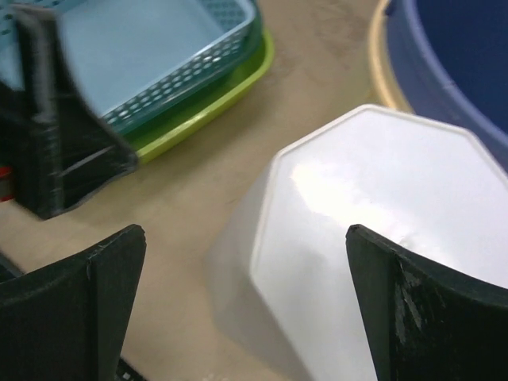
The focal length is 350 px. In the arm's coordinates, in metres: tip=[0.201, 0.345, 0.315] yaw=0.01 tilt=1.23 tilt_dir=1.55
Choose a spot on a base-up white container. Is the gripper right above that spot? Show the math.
Base-up white container: pixel (390, 171)
Spot straight below the gripper: (240, 243)
Offset right in the picture ≈ 0.080 m
Offset up in the picture ≈ 0.039 m
Picture right, in the arm's axes = (cos(yaw), sin(yaw)) = (cos(0.01), sin(0.01)) = (1.000, 0.010)
Picture up, in the arm's axes = (-sin(yaw), cos(yaw)) = (-0.010, 1.000)
Move = offset right * picture right + offset up * picture up = 0.080 * (1.000, 0.010) + 0.039 * (-0.010, 1.000) = (0.080, 0.040) m
Goal = tip + move = (0.201, 0.345) + (0.080, 0.040) = (0.281, 0.385) m
Length of the move = sqrt(0.080^2 + 0.040^2) = 0.089 m
Lined up (within 0.02 m)? 0.089 >= 0.02, so no
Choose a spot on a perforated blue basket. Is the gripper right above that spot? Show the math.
Perforated blue basket: pixel (148, 48)
Spot straight below the gripper: (240, 243)
Offset right in the picture ≈ -0.114 m
Offset up in the picture ≈ 0.311 m
Picture right, in the arm's axes = (cos(yaw), sin(yaw)) = (cos(0.01), sin(0.01)) = (1.000, 0.010)
Picture up, in the arm's axes = (-sin(yaw), cos(yaw)) = (-0.010, 1.000)
Move = offset right * picture right + offset up * picture up = -0.114 * (1.000, 0.010) + 0.311 * (-0.010, 1.000) = (-0.117, 0.310) m
Goal = tip + move = (0.201, 0.345) + (-0.117, 0.310) = (0.084, 0.655) m
Length of the move = sqrt((-0.117)^2 + 0.310^2) = 0.331 m
Lined up (within 0.02 m)? 0.331 >= 0.02, so no
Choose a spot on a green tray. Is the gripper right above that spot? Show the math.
Green tray: pixel (167, 130)
Spot straight below the gripper: (240, 243)
Offset right in the picture ≈ -0.073 m
Offset up in the picture ≈ 0.171 m
Picture right, in the arm's axes = (cos(yaw), sin(yaw)) = (cos(0.01), sin(0.01)) = (1.000, 0.010)
Picture up, in the arm's axes = (-sin(yaw), cos(yaw)) = (-0.010, 1.000)
Move = offset right * picture right + offset up * picture up = -0.073 * (1.000, 0.010) + 0.171 * (-0.010, 1.000) = (-0.075, 0.170) m
Goal = tip + move = (0.201, 0.345) + (-0.075, 0.170) = (0.126, 0.515) m
Length of the move = sqrt((-0.075)^2 + 0.170^2) = 0.186 m
Lined up (within 0.02 m)? 0.186 >= 0.02, so no
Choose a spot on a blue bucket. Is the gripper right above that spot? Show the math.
Blue bucket: pixel (484, 53)
Spot straight below the gripper: (240, 243)
Offset right in the picture ≈ 0.266 m
Offset up in the picture ≈ 0.228 m
Picture right, in the arm's axes = (cos(yaw), sin(yaw)) = (cos(0.01), sin(0.01)) = (1.000, 0.010)
Picture up, in the arm's axes = (-sin(yaw), cos(yaw)) = (-0.010, 1.000)
Move = offset right * picture right + offset up * picture up = 0.266 * (1.000, 0.010) + 0.228 * (-0.010, 1.000) = (0.264, 0.231) m
Goal = tip + move = (0.201, 0.345) + (0.264, 0.231) = (0.465, 0.576) m
Length of the move = sqrt(0.264^2 + 0.231^2) = 0.351 m
Lined up (within 0.02 m)? 0.351 >= 0.02, so no
